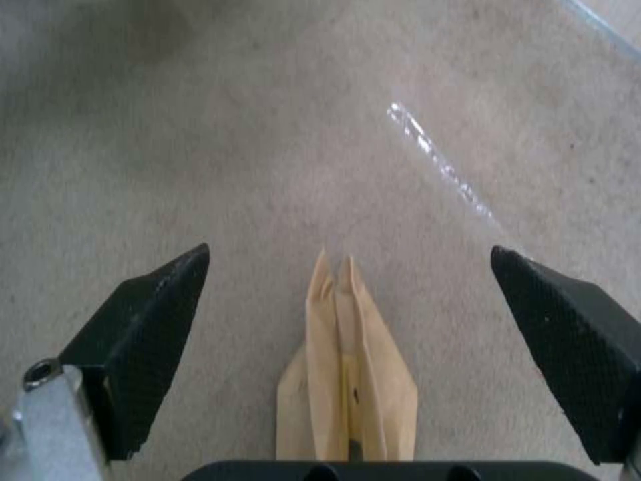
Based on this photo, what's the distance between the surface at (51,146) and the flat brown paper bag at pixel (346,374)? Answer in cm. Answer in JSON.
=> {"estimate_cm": 29.0}
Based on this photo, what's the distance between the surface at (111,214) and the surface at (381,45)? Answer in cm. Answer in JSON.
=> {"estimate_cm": 32.8}
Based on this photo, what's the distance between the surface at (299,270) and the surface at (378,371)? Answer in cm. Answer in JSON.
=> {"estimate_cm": 8.7}
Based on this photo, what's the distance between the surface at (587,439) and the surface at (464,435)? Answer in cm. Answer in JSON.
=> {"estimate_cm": 18.2}
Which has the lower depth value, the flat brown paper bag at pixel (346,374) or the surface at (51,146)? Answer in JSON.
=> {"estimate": "flat brown paper bag at pixel (346,374)"}
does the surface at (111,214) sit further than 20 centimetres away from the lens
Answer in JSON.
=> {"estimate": true}
